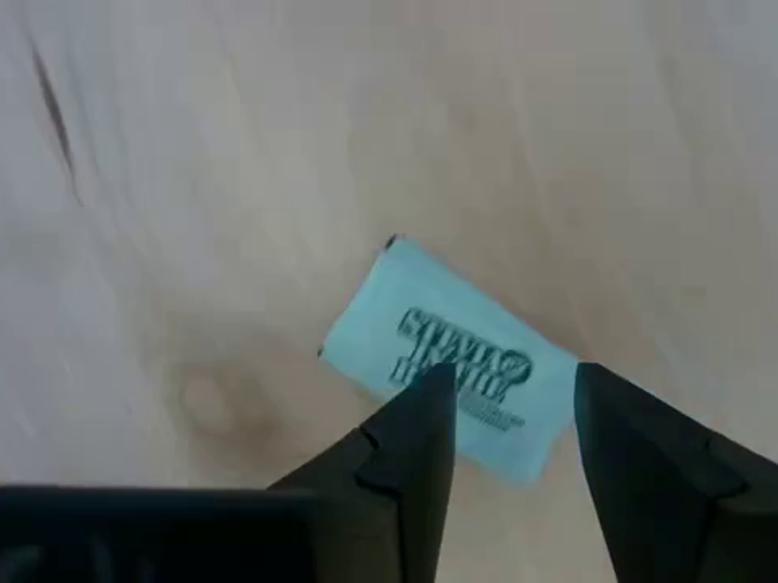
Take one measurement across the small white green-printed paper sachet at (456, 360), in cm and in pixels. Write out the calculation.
Physical size ≈ 6.4 cm
Endpoints: (356, 293), (561, 430)
Size in the image = √((561 − 356)² + (430 − 293)²) = 247 px
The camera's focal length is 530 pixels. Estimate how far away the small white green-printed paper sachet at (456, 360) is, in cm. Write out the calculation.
Distance = focal length × physical size / size in the image = 530 × 6.4 / 247 = 13.7 cm
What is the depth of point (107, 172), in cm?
12.8
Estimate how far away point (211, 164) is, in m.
0.129
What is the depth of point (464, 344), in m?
0.134
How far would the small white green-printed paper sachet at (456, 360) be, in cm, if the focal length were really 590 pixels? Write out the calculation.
Distance = focal length × physical size / size in the image = 590 × 6.4 / 247 = 15.3 cm
